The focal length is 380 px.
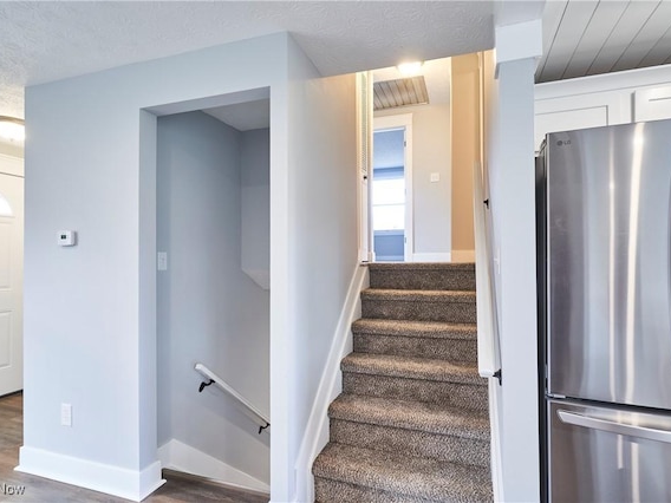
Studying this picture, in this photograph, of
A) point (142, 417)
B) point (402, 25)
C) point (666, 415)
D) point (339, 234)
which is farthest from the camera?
point (339, 234)

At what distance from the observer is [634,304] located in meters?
1.41

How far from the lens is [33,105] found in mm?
2358

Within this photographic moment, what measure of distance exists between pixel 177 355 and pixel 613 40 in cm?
319

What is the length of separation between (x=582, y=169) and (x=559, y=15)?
2.71ft

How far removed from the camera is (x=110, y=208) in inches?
85.1

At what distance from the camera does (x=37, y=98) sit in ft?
7.71

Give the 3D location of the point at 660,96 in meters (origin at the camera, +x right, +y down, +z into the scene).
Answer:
(1.66, -0.79, 1.92)

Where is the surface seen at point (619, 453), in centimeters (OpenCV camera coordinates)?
(107, 77, 142)

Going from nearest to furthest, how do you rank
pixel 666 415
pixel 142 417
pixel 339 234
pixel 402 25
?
pixel 666 415 < pixel 402 25 < pixel 142 417 < pixel 339 234

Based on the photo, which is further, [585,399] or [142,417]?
[142,417]

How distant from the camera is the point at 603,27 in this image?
183 centimetres

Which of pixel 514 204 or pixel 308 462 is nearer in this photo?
pixel 514 204

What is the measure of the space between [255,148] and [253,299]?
4.36ft

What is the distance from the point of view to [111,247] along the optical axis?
2161 millimetres

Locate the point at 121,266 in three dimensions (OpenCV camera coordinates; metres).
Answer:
(-1.21, 0.08, 2.13)

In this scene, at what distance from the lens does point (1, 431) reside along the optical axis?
2905 mm

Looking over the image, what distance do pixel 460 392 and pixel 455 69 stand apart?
10.3 ft

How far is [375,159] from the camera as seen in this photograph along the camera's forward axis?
735 cm

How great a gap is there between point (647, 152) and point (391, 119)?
4251 millimetres

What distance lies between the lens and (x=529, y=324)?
4.88ft

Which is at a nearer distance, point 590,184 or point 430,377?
point 590,184

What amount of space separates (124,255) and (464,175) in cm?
303
